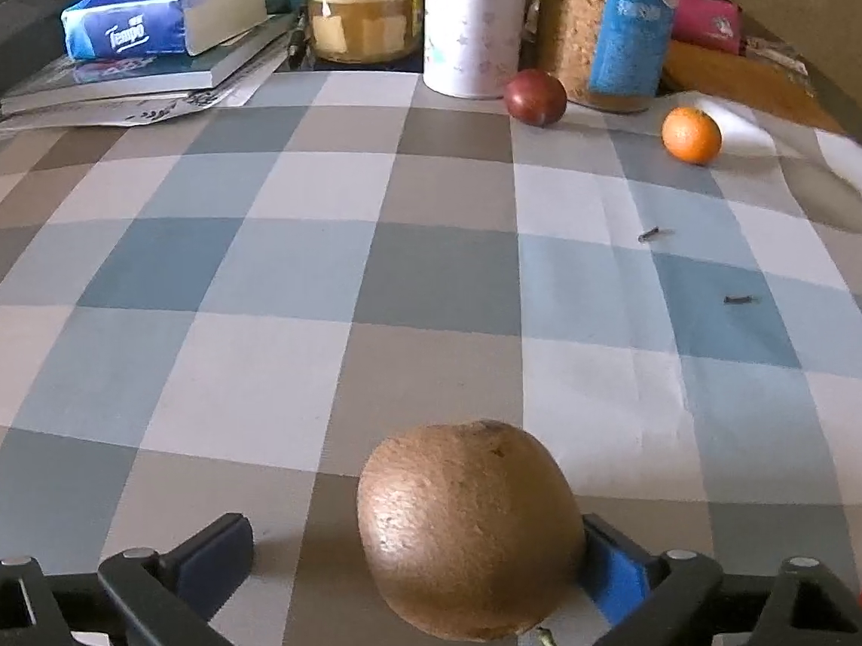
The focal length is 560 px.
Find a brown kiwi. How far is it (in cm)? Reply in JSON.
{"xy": [465, 534], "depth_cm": 11.5}
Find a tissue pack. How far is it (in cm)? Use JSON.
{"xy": [163, 22], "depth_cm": 32.6}
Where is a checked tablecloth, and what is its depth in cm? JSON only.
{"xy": [261, 278], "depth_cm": 22.4}
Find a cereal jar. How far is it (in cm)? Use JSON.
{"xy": [615, 22], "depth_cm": 27.4}
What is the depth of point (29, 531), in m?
0.153
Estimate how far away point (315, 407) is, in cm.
18.6
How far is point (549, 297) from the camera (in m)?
0.219
